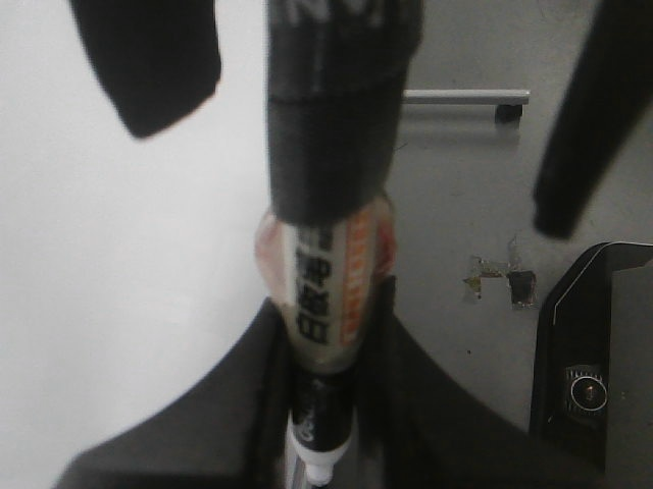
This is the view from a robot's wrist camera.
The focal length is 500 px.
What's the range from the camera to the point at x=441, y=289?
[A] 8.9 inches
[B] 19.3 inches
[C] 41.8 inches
C
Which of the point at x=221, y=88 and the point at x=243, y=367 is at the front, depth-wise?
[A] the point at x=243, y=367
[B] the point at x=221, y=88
A
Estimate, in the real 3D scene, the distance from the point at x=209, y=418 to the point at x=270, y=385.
0.5 inches.
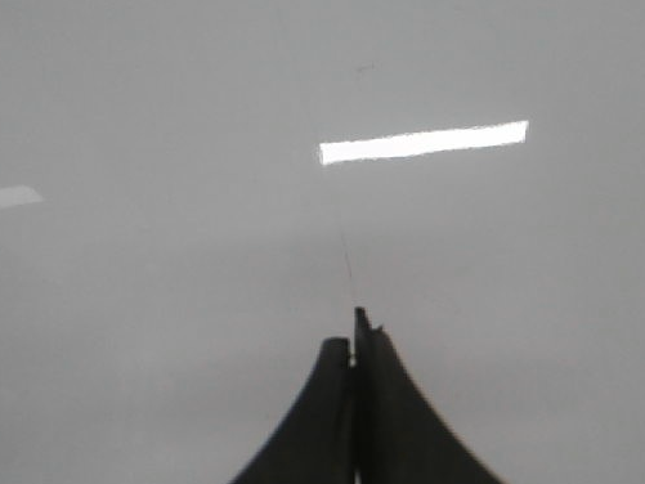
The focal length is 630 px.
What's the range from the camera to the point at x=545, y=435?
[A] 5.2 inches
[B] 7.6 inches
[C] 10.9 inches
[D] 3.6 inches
C
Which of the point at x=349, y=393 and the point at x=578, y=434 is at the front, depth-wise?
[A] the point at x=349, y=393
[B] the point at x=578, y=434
A
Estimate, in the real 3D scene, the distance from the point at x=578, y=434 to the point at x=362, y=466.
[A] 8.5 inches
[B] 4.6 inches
A
